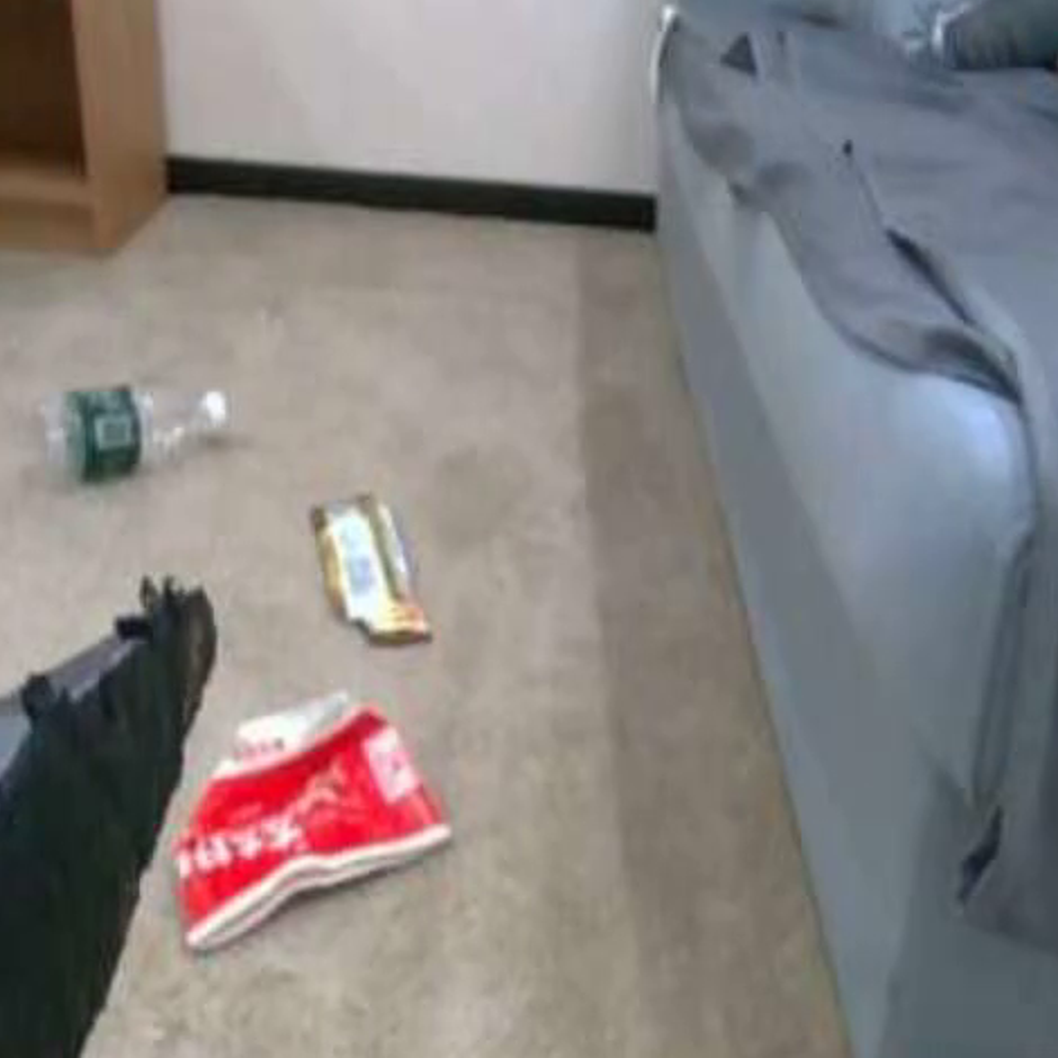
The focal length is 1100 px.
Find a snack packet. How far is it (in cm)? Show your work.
Position in the image: (307, 818)
Opposite edges: (174, 862), (411, 753)
Size in the image = √((411 - 174)² + (862 - 753)²) = 261 px
True size ≈ 15.3 cm
Depth = focal length × true size / size in the image = 1100 × 15.3 / 261 = 64.5 cm
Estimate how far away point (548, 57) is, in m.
1.767
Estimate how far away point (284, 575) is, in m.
0.943
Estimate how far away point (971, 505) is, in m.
0.423
